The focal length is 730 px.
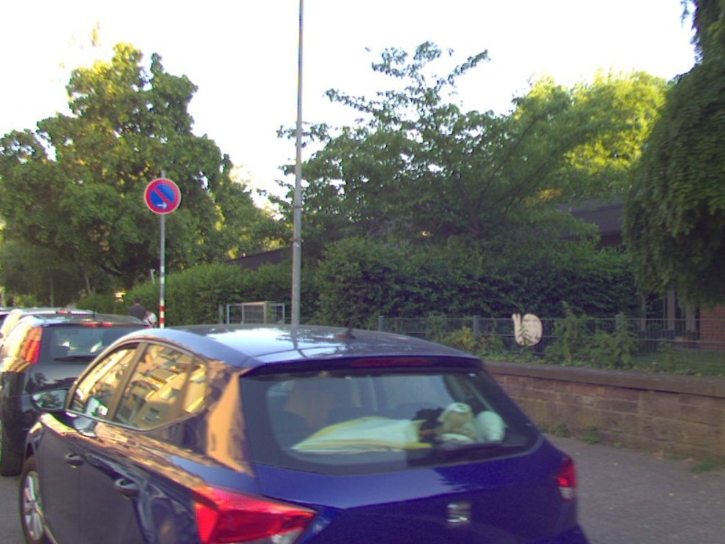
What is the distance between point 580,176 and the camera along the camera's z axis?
44.5 ft

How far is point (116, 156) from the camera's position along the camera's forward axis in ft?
106

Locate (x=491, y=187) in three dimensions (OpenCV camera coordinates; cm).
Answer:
(245, -154, 1369)

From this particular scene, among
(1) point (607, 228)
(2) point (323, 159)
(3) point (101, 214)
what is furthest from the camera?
(3) point (101, 214)

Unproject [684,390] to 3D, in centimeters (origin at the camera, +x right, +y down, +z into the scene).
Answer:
(272, 97, 598)

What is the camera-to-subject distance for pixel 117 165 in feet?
106

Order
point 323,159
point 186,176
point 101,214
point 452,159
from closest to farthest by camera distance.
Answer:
point 452,159 → point 323,159 → point 101,214 → point 186,176

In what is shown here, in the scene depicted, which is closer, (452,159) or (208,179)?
(452,159)

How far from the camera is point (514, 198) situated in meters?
14.8

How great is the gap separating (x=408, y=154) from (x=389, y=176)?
64cm

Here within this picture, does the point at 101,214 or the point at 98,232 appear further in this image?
the point at 98,232

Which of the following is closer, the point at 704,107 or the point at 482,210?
the point at 704,107

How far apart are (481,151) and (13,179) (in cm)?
2429

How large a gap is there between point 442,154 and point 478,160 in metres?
1.37

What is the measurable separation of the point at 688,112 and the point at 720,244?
180 cm

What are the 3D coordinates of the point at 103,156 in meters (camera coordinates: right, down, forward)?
(-12.28, -5.32, 35.86)

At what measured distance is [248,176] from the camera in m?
81.3

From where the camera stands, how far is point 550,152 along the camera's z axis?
13330 mm

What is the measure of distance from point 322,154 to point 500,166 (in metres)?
4.78

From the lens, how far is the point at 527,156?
13.4 meters

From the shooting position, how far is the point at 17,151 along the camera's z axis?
3231 cm

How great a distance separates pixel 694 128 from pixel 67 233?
29271mm

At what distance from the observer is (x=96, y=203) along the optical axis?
104 feet
